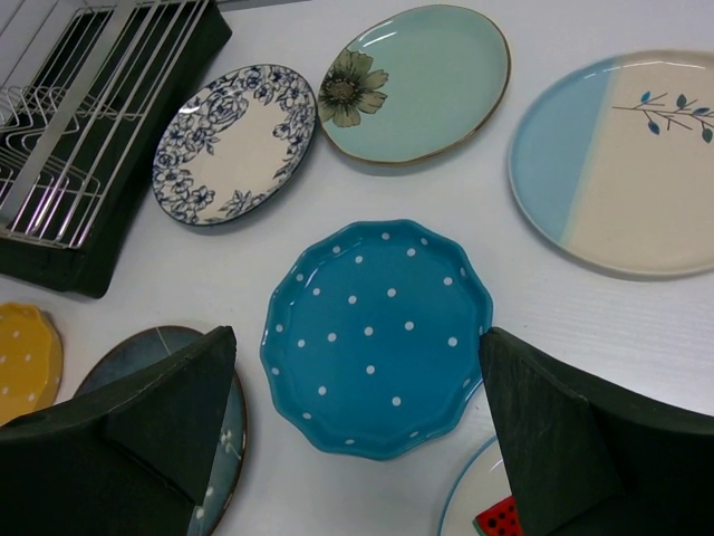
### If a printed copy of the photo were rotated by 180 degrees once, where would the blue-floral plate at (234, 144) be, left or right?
right

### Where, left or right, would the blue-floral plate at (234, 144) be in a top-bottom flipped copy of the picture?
left

